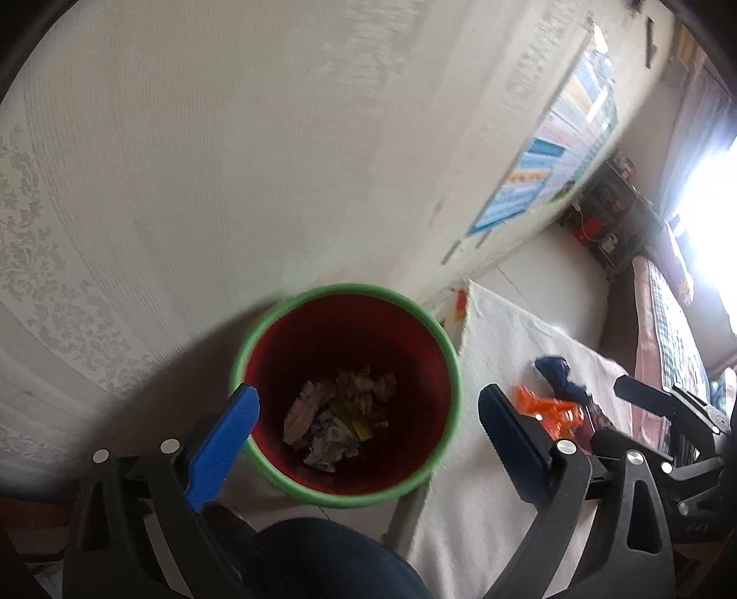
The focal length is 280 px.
Input: Using depth, how far is the spot at pixel (232,261) from the spot at pixel (367,522)?
Output: 27.8 inches
Input: Work out how far the bin located at (347,396) is from the camera's viewpoint.
Output: 18.1 inches
Input: please estimate depth for the spot at pixel (301,440)
Output: 15.6 inches
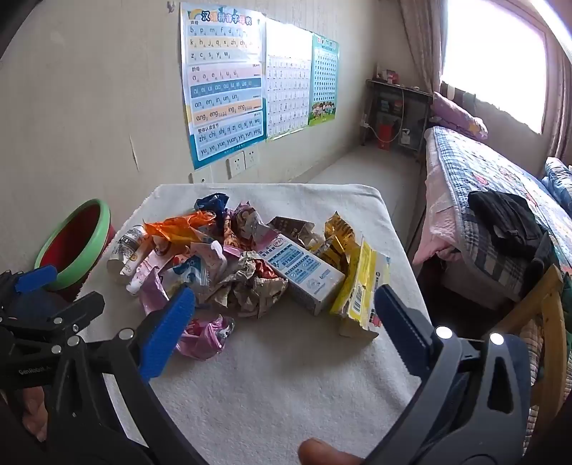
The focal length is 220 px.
Input: Using depth, how far is the yellow wrapper located at (361,297) from the shelf located at (397,114)?
Output: 94.3 inches
Input: Work out how far the white carton located at (304,274) is from the camera's viewpoint.
Output: 10.0 inches
Input: please estimate depth for the yellow wrapper located at (361,297)
Output: 8.8 inches
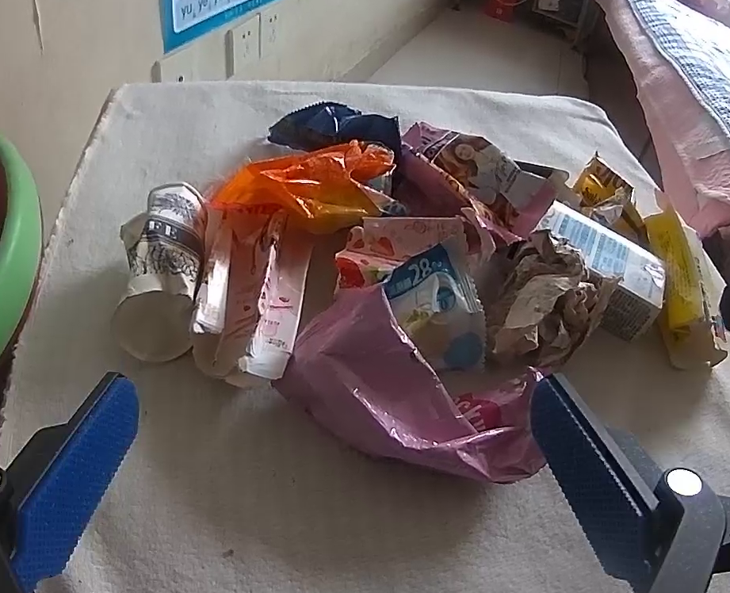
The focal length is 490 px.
Input: Using depth, how far is the soft pink bag located at (383,393) from the table located at (335,568)?
Output: 3.2 inches
Input: Work out how far the spot at pixel (66,536) is from the camera's viewpoint.
Output: 2.7 inches
Input: please estimate depth for the soft pink bag located at (383,393)
Output: 8.2 inches
